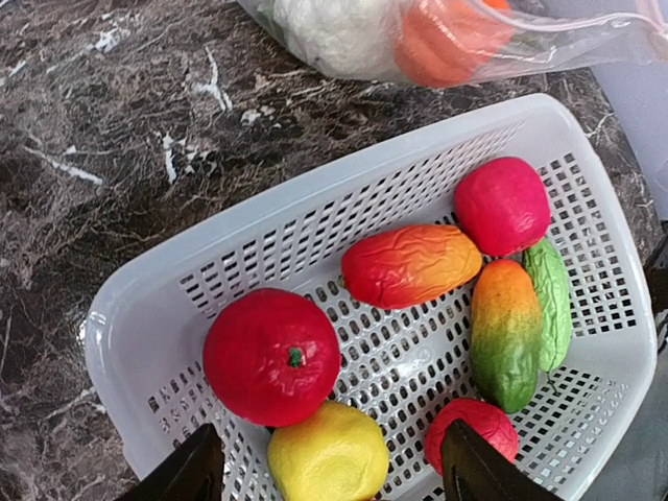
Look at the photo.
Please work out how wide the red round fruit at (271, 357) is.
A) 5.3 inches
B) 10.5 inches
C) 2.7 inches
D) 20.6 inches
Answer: C
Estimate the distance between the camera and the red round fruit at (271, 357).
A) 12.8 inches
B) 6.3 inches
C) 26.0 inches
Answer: B
